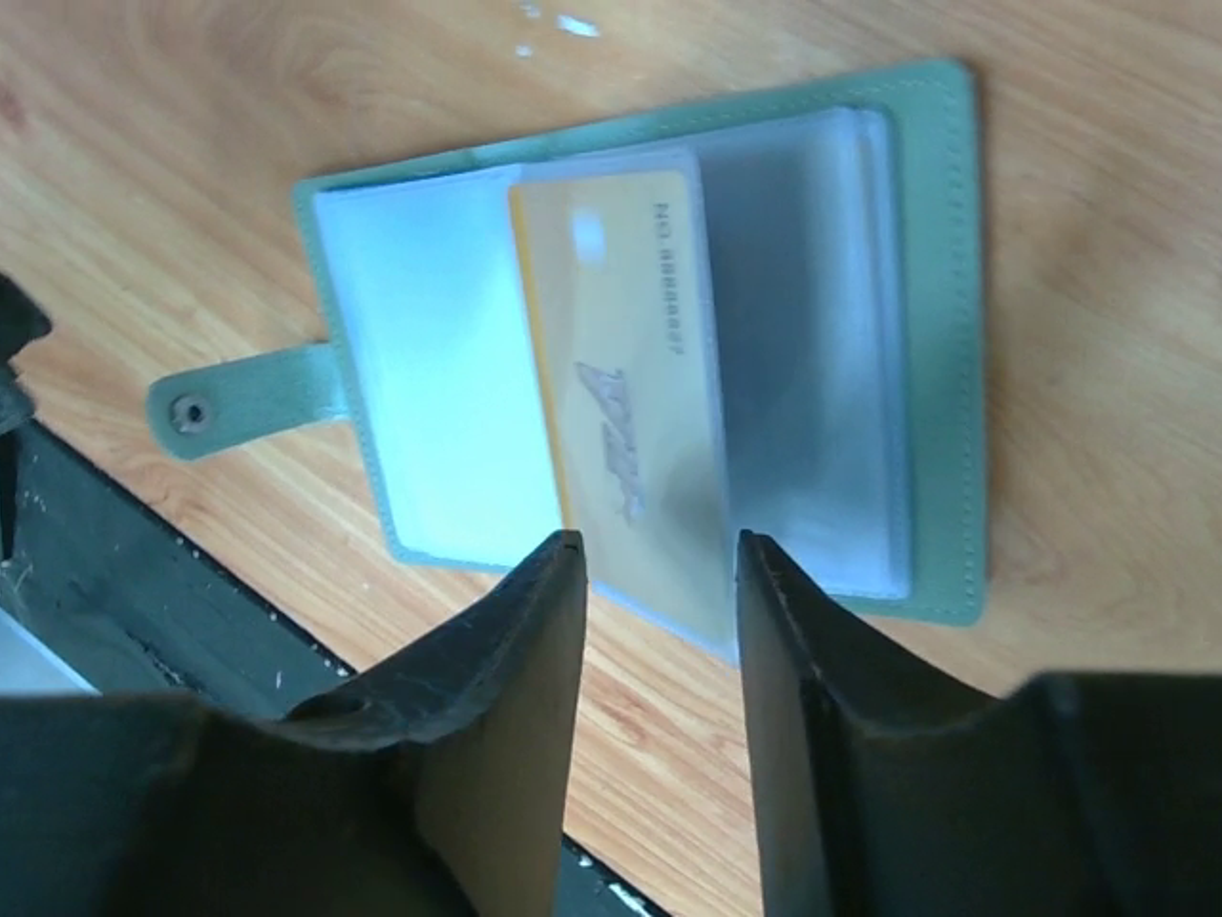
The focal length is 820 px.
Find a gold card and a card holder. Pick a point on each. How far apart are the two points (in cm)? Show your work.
Gold card: pixel (610, 230), depth ≈ 14.3 cm
Card holder: pixel (913, 96), depth ≈ 13.5 cm
Gap across the image ≈ 5.5 cm
Depth gap = 14.3 − 13.5 = 0.8 cm
Straight-line distance = √(gap across the image² + depth gap²) = √(5.5² + 0.8²) = 5.6 cm
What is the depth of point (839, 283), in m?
0.15
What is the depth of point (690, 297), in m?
0.14
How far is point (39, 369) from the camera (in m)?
0.29
